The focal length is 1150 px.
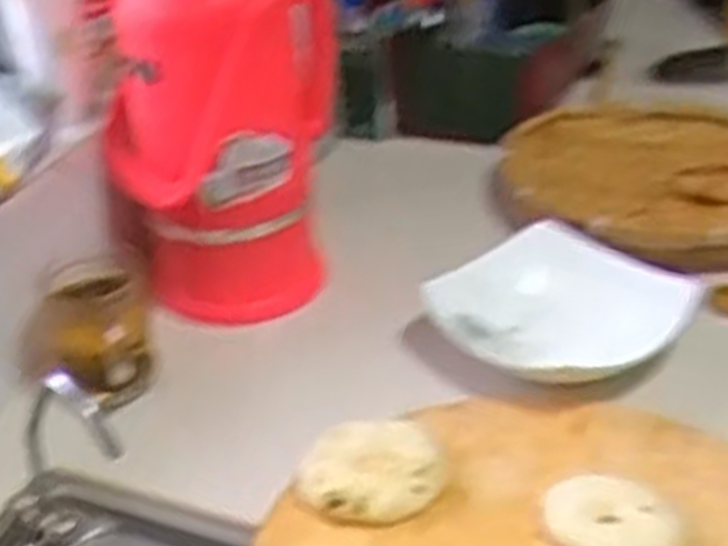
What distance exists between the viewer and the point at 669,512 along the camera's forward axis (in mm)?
772

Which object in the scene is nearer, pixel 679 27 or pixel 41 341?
pixel 41 341

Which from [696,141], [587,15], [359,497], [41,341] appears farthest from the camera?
[587,15]

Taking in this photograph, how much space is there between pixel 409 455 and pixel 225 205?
0.897ft

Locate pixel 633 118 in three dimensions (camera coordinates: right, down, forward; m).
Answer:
(0.279, -0.162, 1.255)

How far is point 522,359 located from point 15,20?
524mm

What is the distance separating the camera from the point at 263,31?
3.086 feet

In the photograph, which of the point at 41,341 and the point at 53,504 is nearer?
the point at 53,504

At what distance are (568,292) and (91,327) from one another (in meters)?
0.39

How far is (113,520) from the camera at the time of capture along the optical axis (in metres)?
0.81

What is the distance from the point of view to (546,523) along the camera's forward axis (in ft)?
2.55

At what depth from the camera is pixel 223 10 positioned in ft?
2.97

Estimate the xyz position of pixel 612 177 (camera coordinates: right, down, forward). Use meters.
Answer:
(0.238, -0.093, 1.160)

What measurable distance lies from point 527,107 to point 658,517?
67.4cm

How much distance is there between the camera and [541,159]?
46.95 inches

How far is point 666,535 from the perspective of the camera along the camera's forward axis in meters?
0.76

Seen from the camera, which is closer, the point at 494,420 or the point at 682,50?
the point at 494,420

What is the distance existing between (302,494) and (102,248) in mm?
300

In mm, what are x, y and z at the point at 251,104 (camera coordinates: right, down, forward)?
(-93, -140, 948)

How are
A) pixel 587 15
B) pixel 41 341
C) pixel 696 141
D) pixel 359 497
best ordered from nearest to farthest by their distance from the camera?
pixel 359 497
pixel 41 341
pixel 696 141
pixel 587 15

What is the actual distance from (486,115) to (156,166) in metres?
0.53

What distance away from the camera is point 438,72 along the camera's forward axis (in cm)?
127.3

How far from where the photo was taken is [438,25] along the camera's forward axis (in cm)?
125.8
